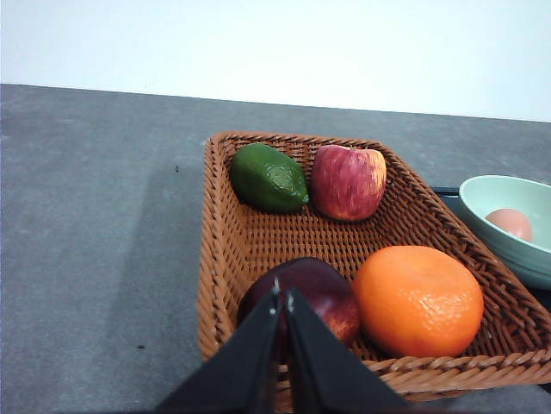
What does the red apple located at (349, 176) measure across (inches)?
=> 3
